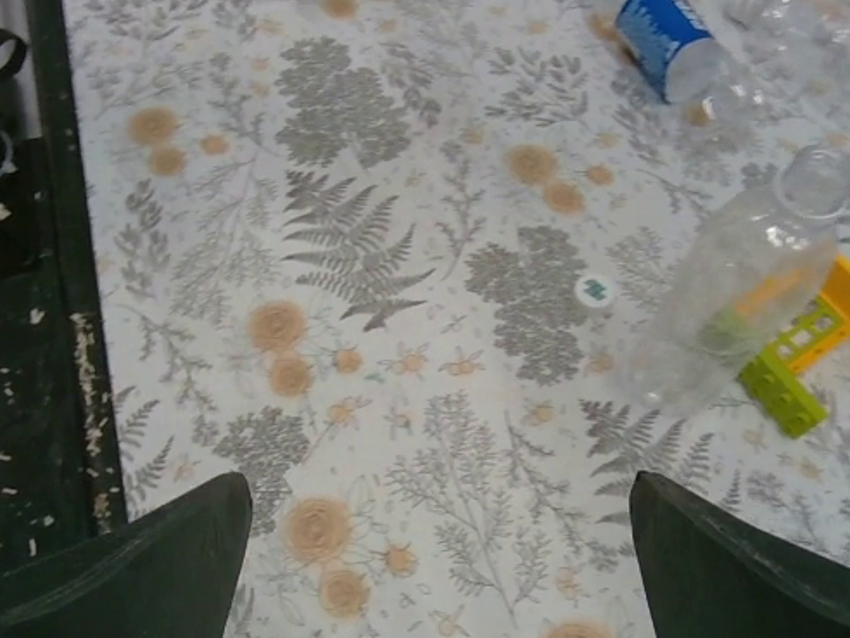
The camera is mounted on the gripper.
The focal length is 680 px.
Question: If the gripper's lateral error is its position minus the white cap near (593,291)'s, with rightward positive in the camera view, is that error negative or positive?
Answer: Negative

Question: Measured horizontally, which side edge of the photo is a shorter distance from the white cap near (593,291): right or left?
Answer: Right

